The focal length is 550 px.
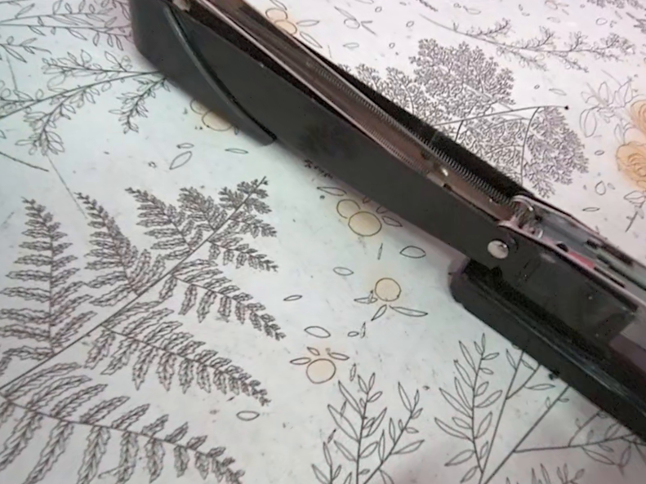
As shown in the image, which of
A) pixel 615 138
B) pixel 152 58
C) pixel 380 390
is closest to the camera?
pixel 380 390

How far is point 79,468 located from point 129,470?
0.01m

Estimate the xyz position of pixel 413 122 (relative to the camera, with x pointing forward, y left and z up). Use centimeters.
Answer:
(17.2, -2.9, 3.4)

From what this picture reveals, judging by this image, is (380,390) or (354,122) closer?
(380,390)

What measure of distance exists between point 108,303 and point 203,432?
4.1 cm

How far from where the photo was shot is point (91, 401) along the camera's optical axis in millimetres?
133

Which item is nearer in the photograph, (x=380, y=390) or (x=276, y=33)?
(x=380, y=390)

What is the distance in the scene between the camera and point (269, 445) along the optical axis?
0.13m

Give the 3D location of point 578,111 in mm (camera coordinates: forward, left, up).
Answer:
(247, -120, 57)

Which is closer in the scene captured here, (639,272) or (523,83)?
(639,272)

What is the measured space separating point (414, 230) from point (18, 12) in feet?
0.49

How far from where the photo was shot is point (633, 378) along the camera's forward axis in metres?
0.15

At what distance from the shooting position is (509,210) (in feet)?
0.52

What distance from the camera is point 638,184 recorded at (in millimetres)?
224

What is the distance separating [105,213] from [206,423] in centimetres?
6.5

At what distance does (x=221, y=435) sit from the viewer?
13.3 cm

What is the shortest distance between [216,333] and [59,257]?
0.147ft

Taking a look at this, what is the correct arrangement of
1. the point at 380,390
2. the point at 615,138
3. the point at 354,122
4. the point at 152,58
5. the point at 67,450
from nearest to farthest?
the point at 67,450 < the point at 380,390 < the point at 354,122 < the point at 152,58 < the point at 615,138

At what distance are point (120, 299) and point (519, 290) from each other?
112 mm

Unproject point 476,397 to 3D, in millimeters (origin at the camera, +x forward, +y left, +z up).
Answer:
(151, -45, -42)

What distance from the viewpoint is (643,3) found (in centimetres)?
33.2

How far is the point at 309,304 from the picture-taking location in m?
0.16

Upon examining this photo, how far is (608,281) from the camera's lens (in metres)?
0.14
